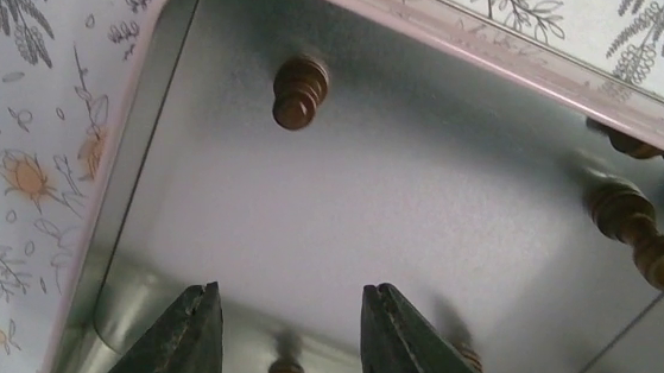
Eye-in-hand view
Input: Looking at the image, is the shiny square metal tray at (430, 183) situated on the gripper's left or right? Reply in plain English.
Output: The shiny square metal tray at (430, 183) is positioned to the gripper's right.
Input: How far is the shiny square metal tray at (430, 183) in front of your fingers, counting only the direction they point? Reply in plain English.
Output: The remaining forward travel before the fingers are even with the shiny square metal tray at (430, 183) is 76 millimetres.
